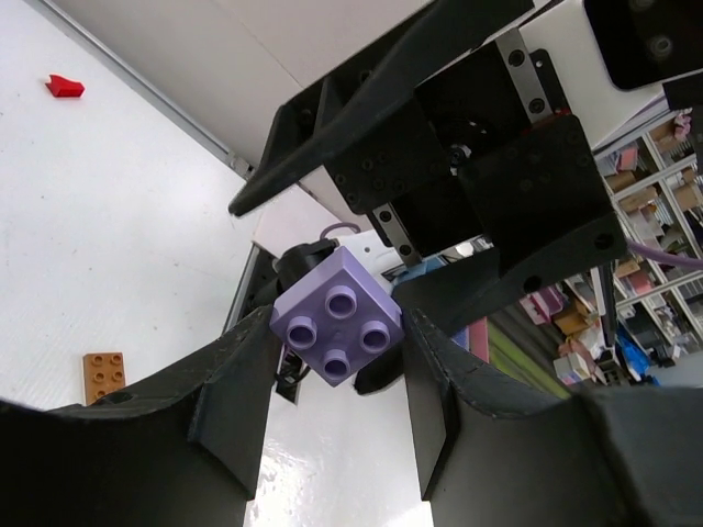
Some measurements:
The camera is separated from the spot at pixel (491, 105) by 17.4 cm.
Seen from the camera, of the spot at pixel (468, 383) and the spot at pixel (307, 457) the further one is the spot at pixel (307, 457).
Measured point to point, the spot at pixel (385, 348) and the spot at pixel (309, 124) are 10.2 cm apart.
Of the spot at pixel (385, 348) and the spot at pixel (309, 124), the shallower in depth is the spot at pixel (385, 348).
